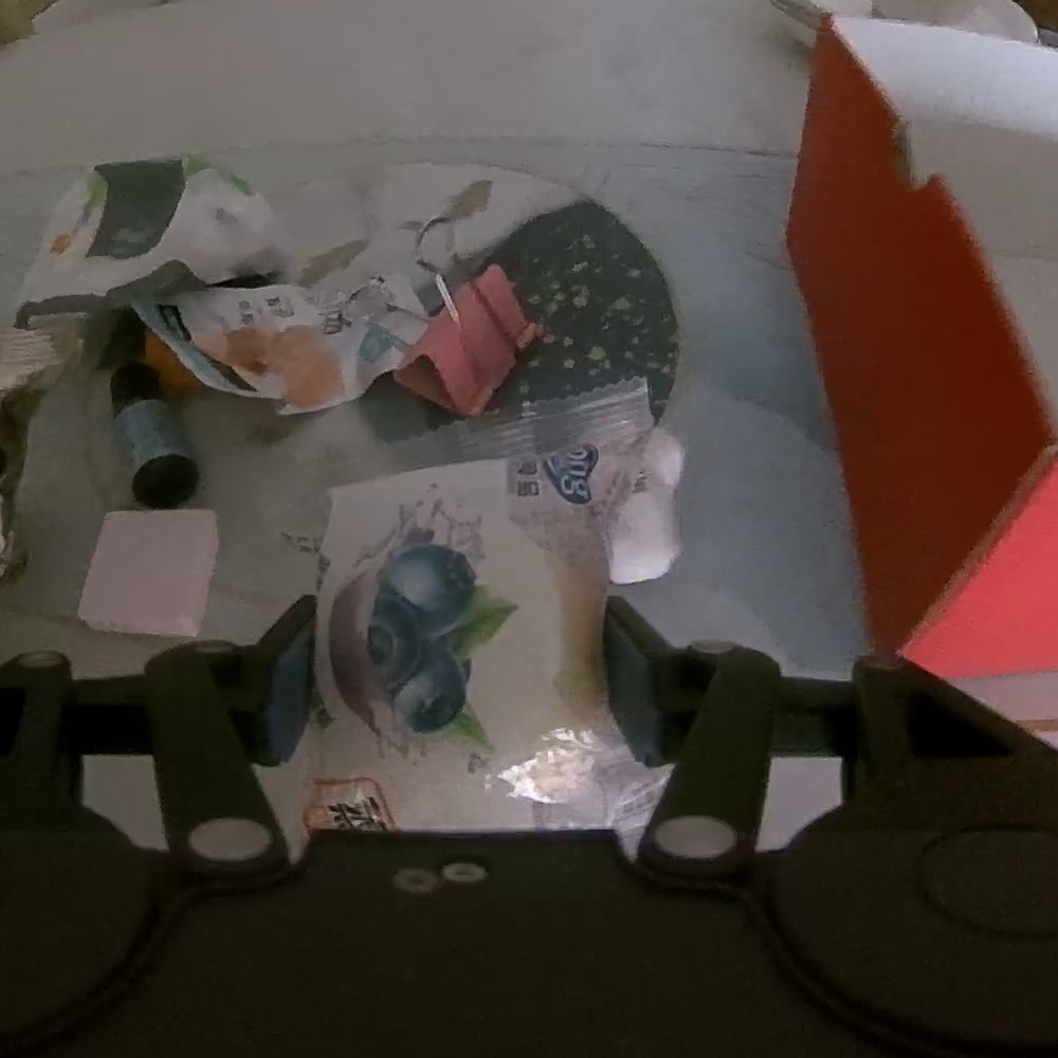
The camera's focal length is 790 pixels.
(1) Suppose a depth sensor's output is colored so far things are bright and near things are dark. Which of the pink binder clip or the white blueberry snack packet @ x=419, y=615 shows up darker?
Solution: The white blueberry snack packet
(2) If the arm adds an item to the right end of the row formed by the pink binder clip and the small dark bottle @ x=149, y=435, which one does it go next to, the pink binder clip or the small dark bottle @ x=149, y=435?
Solution: The pink binder clip
(3) If this shot were displayed unmirrored, unlike a selfie preview, is the peach packet @ x=270, y=351 on the left or right of the pink binder clip?
Solution: Left
(4) Would a stick that only spans the distance from the camera to the pink binder clip be long enough to touch the white blueberry snack packet @ x=419, y=615 from the camera?
Solution: Yes
(5) If each object's y is its pixel distance from the top edge of the image, which is nearer zero, the peach packet @ x=270, y=351 or the white blueberry snack packet @ x=419, y=615?
Solution: The peach packet
